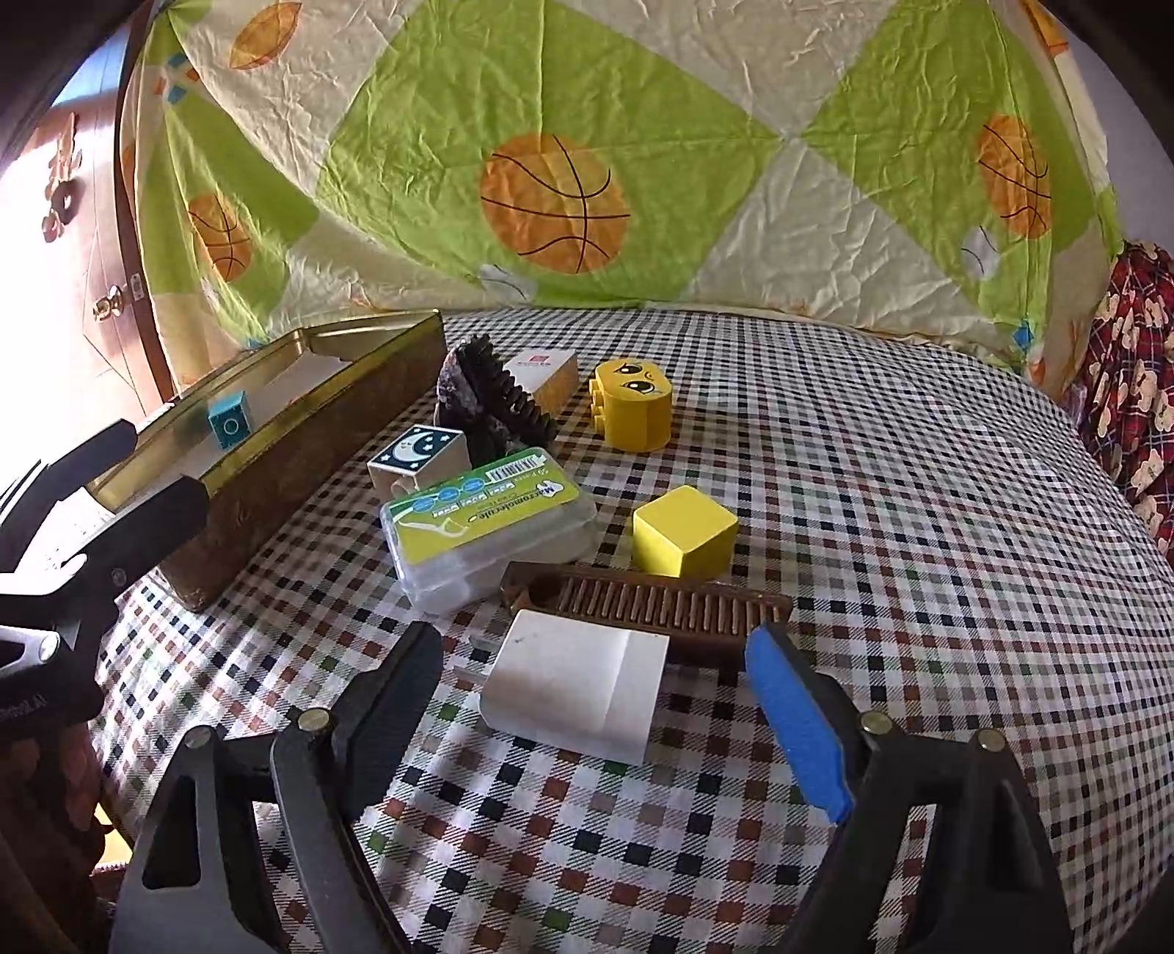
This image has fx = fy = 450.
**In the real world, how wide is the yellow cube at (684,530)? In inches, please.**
1.5 inches

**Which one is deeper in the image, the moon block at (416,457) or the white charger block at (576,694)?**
That would be the moon block.

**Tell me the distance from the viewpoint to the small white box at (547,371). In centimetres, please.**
26.9 centimetres.

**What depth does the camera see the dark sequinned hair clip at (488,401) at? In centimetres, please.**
21.3 centimetres or so.

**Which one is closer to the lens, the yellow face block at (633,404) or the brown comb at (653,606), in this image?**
the brown comb

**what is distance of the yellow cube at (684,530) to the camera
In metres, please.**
Estimated at 0.153 metres.

